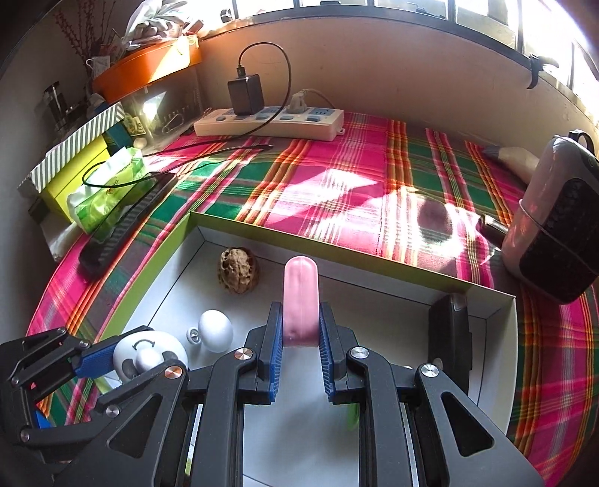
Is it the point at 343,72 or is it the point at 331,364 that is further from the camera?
the point at 343,72

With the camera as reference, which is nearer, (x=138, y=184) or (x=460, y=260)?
(x=460, y=260)

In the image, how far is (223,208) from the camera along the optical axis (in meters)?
0.213

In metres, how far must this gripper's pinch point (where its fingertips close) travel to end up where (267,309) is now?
0.027

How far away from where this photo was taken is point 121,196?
240mm

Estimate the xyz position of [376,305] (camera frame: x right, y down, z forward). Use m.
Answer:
(0.051, 0.035, 0.141)

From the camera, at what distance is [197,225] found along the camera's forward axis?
173 millimetres

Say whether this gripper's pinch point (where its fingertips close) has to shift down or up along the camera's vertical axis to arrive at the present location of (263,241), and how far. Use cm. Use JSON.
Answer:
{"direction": "up", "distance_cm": 4.4}

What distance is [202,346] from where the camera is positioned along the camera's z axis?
0.133 m

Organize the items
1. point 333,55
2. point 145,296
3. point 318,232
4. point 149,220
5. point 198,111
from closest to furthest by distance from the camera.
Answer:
1. point 145,296
2. point 318,232
3. point 149,220
4. point 333,55
5. point 198,111

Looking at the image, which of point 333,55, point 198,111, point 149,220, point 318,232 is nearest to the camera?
point 318,232

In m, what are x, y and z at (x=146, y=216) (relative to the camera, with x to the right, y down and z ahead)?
(-0.173, -0.040, 0.223)

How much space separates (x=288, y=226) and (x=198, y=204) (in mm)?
106

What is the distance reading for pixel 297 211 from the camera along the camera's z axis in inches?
7.89

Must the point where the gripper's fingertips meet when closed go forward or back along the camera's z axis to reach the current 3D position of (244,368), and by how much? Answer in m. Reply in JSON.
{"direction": "back", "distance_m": 0.057}

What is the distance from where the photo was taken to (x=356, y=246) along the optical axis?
0.173 metres

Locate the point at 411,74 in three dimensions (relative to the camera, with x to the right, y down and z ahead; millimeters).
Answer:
(192, -299, 267)

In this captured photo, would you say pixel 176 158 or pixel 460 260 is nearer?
pixel 460 260

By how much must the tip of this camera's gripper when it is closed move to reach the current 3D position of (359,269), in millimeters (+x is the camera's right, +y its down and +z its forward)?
(36, -26, 8)

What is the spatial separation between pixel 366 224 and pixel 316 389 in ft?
0.434

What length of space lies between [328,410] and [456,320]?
0.087m

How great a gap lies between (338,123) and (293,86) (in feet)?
0.595

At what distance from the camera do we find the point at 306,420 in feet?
0.339

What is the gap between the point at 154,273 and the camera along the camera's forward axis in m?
0.142

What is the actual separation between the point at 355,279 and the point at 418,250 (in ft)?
0.212

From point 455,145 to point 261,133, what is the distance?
31.0 centimetres

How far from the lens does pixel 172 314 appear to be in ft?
0.486
